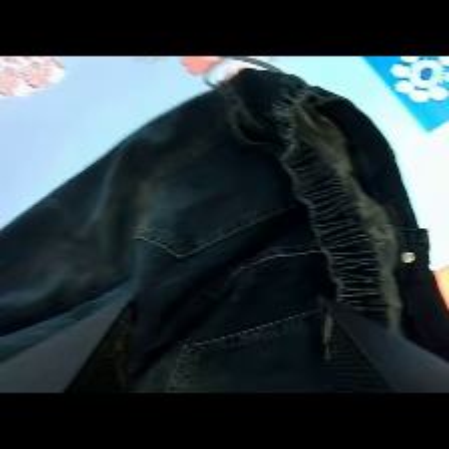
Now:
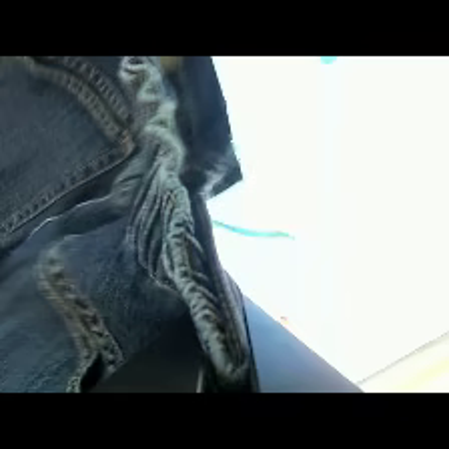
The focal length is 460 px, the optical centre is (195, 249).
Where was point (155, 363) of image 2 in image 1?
on the gripper
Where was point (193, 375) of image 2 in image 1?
on the gripper
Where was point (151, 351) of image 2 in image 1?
on the gripper
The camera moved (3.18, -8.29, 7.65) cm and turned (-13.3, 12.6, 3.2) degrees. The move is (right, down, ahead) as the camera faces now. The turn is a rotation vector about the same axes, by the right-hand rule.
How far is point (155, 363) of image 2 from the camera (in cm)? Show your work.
Same point in image 1: it moves with the camera, so can't triangulate
Depth: about 11.4 cm
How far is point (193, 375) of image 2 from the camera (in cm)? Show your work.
Same point in image 1: it moves with the camera, so can't triangulate
Depth: about 11.1 cm
